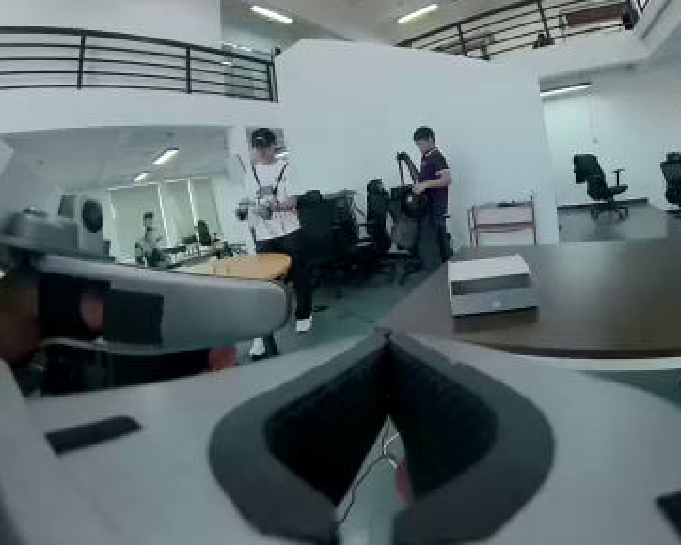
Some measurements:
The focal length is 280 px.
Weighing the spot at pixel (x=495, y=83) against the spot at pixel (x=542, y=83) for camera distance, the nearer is the spot at pixel (x=495, y=83).
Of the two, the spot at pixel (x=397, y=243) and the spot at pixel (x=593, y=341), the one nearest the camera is the spot at pixel (x=593, y=341).
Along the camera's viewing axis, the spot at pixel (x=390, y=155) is 3.33 m out.
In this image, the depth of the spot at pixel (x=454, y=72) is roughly 2.55 m.
